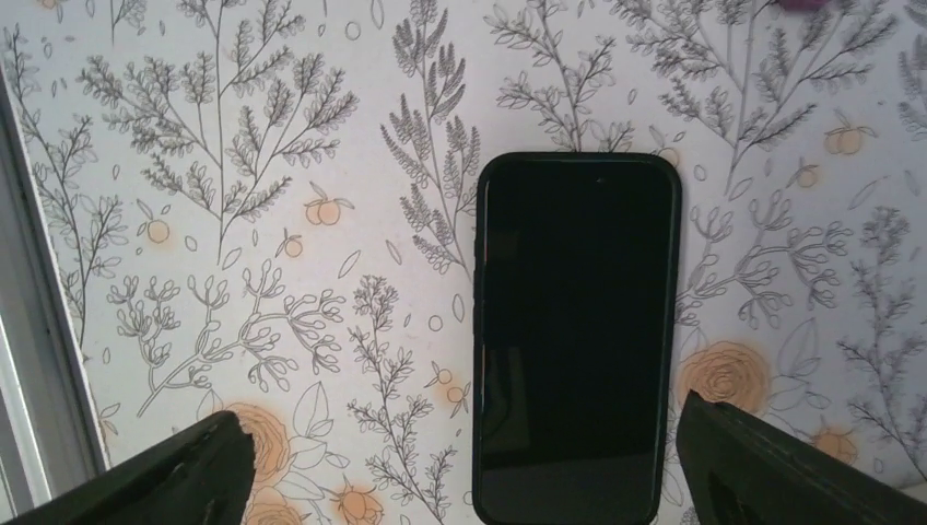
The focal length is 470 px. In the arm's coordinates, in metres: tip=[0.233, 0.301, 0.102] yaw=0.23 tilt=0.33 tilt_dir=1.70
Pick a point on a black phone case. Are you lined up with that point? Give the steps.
Black phone case: at (513, 158)
Spot straight below the gripper: (470, 324)
Gap right in the picture ≈ 0.017 m
Gap up in the picture ≈ 0.066 m
Picture right, in the arm's axes = (cos(yaw), sin(yaw)) = (cos(0.23), sin(0.23)) = (0.974, 0.228)
Picture up, in the arm's axes = (-sin(yaw), cos(yaw)) = (-0.228, 0.974)
Move = gap right × picture right + gap up × picture up = 0.017 × (0.974, 0.228) + 0.066 × (-0.228, 0.974) = (0.002, 0.068) m
New position = tip + move = (0.233, 0.301) + (0.002, 0.068) = (0.235, 0.369) m
Distance to move = √(0.002² + 0.068²) = 0.068 m
Lined up (within 0.02 m)? 0.068 ≥ 0.02, so no
